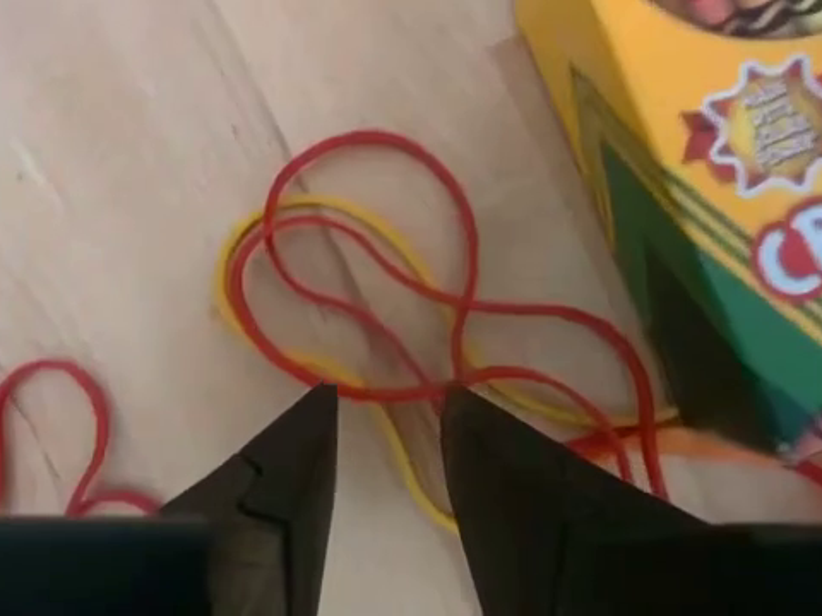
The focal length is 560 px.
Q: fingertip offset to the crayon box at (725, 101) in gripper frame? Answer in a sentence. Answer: 49 millimetres right, 56 millimetres up and 4 millimetres back to get there.
